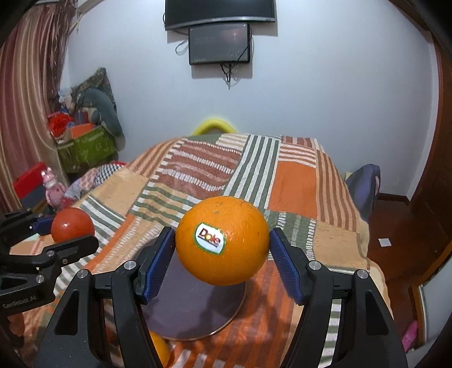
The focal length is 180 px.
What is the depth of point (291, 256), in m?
0.082
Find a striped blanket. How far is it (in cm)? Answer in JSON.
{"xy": [254, 175], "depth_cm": 42.9}
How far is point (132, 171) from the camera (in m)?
0.427
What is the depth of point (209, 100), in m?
1.099
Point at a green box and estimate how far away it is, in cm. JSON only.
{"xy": [85, 150], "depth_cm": 105.2}
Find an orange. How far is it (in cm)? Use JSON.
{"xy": [223, 241], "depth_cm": 9.4}
